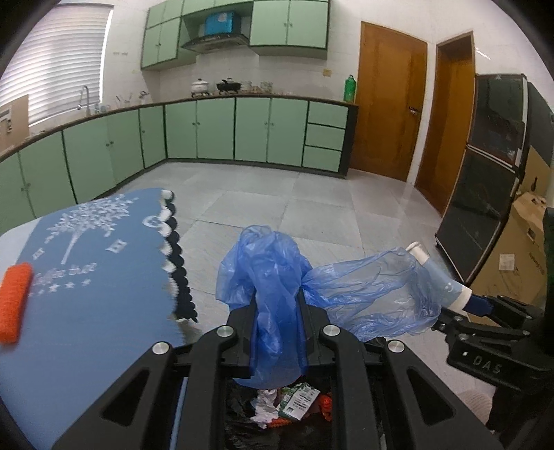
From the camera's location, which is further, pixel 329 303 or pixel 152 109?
pixel 152 109

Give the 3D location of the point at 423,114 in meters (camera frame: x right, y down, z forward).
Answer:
(1.758, -1.444, 1.771)

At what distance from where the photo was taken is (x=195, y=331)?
64.2 cm

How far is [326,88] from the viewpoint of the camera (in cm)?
193.8

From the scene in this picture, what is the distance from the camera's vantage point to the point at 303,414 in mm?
370

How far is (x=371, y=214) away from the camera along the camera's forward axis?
143.5cm

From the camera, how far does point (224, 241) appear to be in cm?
107.3

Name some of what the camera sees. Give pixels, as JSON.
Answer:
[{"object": "crumpled translucent blue plastic bag", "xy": [274, 263]}]

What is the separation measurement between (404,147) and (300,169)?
4.572 feet

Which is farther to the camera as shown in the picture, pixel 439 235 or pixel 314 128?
pixel 314 128

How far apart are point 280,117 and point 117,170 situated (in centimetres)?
164.5

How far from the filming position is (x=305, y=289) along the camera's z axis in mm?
115

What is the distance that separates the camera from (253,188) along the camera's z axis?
1.654 m

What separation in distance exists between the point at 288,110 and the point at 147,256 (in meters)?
1.956

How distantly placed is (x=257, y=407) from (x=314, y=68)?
2763 millimetres

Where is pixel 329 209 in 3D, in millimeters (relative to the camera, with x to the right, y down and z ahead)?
(366, -176, 1424)

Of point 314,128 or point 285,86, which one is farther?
point 285,86

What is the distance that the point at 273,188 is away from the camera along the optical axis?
5.511 feet
